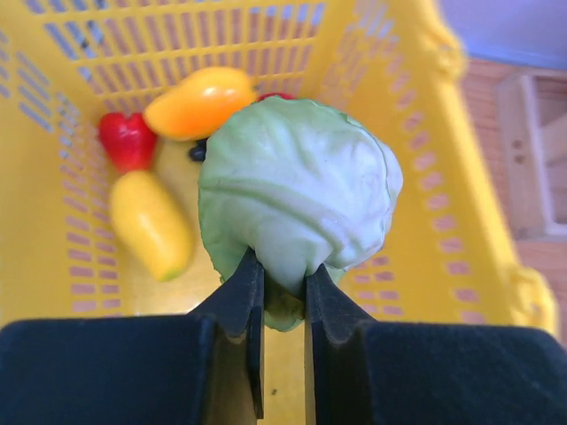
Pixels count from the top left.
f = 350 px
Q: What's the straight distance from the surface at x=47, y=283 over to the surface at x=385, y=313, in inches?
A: Roughly 11.5 in.
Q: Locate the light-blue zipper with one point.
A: I don't see the light-blue zipper anywhere in the frame.
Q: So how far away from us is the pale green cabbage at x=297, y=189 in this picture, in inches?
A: Its depth is about 4.6 in.
